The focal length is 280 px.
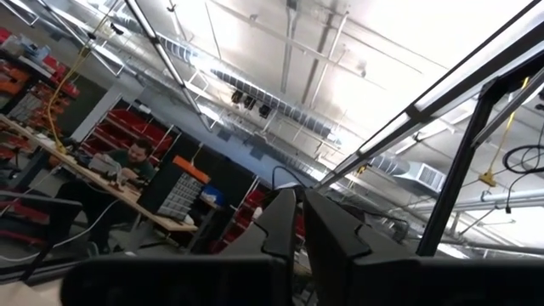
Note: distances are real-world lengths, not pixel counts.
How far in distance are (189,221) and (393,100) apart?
2.581m

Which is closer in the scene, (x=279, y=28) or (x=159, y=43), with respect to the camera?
(x=279, y=28)

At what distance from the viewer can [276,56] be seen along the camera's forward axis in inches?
138.89

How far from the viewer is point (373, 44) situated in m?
2.655

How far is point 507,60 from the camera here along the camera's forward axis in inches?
46.43

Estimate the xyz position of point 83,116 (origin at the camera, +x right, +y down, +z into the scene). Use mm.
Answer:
(-3354, -699, 4812)

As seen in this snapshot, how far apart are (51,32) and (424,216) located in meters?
6.946

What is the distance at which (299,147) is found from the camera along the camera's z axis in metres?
4.790

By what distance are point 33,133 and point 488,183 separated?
3.484 m

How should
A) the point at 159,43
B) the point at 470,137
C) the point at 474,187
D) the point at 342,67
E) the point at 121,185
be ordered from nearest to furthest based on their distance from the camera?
the point at 470,137 → the point at 121,185 → the point at 342,67 → the point at 474,187 → the point at 159,43

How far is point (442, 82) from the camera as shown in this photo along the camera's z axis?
1722 millimetres

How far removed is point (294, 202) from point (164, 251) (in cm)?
470.7

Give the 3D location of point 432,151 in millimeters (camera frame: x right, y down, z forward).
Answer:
(2035, -50, 3520)

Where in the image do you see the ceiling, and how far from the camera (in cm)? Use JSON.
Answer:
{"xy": [331, 115], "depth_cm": 399.2}

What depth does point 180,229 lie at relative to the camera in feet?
7.575

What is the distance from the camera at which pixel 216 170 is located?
5107 mm

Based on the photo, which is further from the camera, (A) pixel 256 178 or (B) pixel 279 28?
(A) pixel 256 178

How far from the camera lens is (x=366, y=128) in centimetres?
380.2
